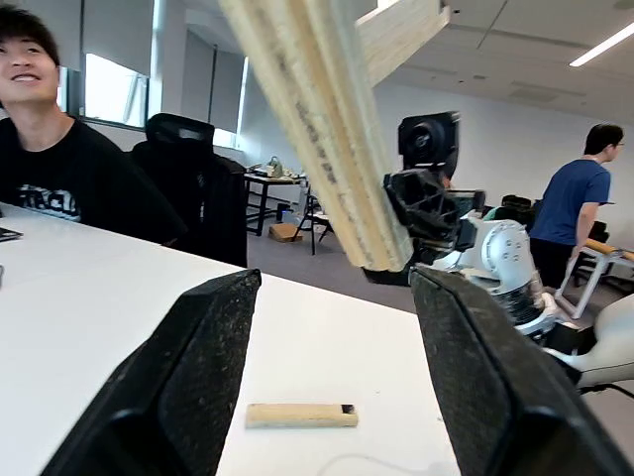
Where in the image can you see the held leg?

<317, 130>

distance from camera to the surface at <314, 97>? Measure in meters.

0.14

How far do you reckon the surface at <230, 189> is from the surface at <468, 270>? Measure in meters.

1.12

